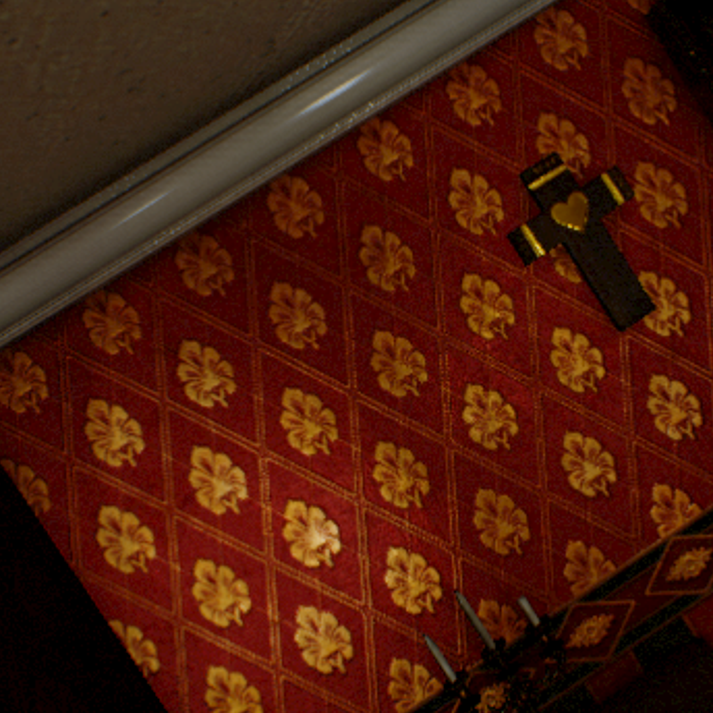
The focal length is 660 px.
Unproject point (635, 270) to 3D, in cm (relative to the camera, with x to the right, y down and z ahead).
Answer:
(97, -30, 218)

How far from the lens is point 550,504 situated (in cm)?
219

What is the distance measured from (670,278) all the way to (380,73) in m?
1.20

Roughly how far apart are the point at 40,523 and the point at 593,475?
1847mm

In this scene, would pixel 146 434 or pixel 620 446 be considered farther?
pixel 146 434

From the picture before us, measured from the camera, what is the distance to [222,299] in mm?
2319

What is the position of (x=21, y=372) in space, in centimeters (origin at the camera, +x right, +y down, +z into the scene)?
(-108, 6, 238)

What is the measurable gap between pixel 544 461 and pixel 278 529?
927mm

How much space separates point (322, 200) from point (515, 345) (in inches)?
32.1

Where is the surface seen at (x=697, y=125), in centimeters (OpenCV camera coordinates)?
(118, -80, 217)

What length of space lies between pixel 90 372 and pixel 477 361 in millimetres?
1288

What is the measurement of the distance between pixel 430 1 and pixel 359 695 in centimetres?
230

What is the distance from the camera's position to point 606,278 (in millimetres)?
2150

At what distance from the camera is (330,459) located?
7.44 feet

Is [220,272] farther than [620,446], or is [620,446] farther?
[220,272]

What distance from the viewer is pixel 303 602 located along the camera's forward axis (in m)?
2.26

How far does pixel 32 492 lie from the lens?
236 cm

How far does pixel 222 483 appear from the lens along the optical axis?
7.56ft

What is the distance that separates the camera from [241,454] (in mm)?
2298

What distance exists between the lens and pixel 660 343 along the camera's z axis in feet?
7.10
